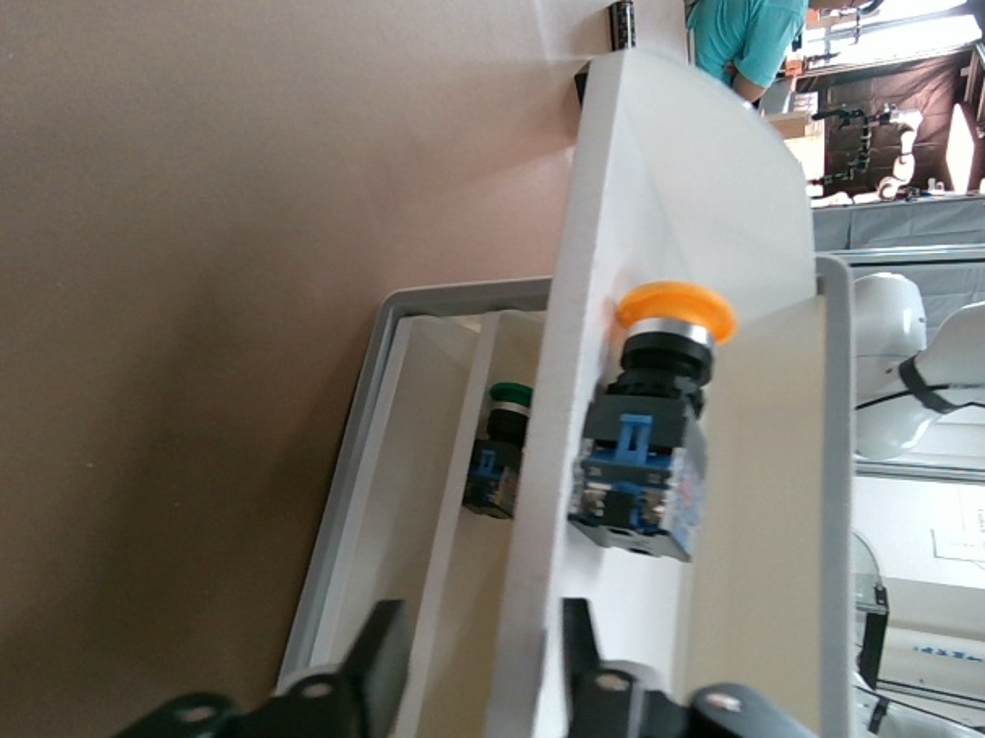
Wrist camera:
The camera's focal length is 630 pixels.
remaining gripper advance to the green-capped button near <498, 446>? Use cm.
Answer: Approx. 20.2 cm.
